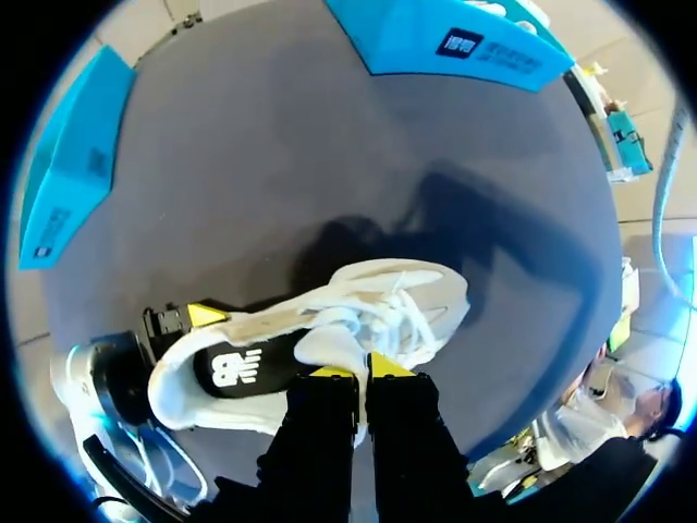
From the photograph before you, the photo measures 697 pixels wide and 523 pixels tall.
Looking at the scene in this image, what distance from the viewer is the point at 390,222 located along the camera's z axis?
0.748 ft

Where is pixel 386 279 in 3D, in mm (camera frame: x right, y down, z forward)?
(16, 9, 172)

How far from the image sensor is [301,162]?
21.0 centimetres

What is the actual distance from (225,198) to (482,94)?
0.38 m

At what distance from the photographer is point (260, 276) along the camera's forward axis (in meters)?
0.21

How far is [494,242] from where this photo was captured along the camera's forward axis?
251mm

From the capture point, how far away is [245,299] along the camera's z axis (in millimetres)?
209

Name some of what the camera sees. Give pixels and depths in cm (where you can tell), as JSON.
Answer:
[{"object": "white tongue", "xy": [327, 347]}, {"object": "dark insole", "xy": [233, 372], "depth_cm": 16.8}]

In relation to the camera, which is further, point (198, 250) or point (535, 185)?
point (535, 185)

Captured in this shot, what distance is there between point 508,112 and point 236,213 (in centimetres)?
41.2

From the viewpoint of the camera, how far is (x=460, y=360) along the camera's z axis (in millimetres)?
251

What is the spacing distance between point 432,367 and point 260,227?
0.24m

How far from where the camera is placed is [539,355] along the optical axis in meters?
0.28

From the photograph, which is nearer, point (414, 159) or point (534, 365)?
point (414, 159)

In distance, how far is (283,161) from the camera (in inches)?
8.16

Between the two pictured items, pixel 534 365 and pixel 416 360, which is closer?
pixel 416 360

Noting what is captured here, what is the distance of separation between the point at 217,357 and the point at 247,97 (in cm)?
28.9

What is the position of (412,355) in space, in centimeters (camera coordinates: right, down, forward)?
(3.6, 6.6, 16.1)
